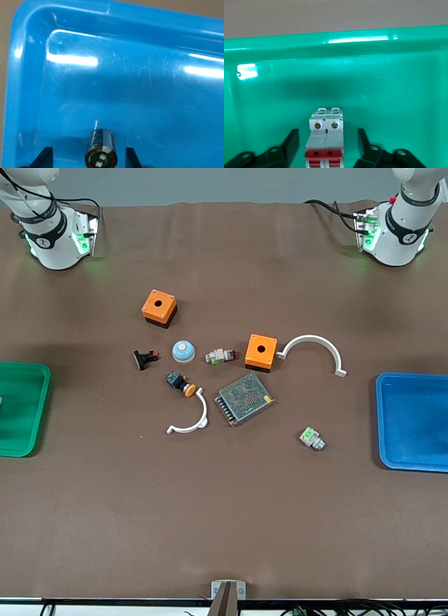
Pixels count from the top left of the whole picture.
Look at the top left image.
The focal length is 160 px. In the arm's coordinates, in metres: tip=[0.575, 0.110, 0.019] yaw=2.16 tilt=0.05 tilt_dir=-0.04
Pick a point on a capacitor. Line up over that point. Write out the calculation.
Capacitor: pixel (101, 152)
Going straight down, the gripper lands at: (88, 159)
Offset right in the image ~ 0.014 m
Offset up in the image ~ 0.017 m
Image right, in the arm's axes = (cos(yaw), sin(yaw)) = (cos(2.16), sin(2.16)) = (-0.556, 0.831)
Image up, in the arm's axes = (-sin(yaw), cos(yaw)) = (-0.831, -0.556)
Move = offset right * image right + offset up * image up = 0.014 * (-0.556, 0.831) + 0.017 * (-0.831, -0.556) = (-0.022, 0.002) m
New position = tip + move = (0.575, 0.110) + (-0.022, 0.002) = (0.553, 0.112) m
Distance to move = sqrt((-0.022)**2 + 0.002**2) = 0.022 m
Lined up already (within 0.02 m)? 0.022 >= 0.02, so no
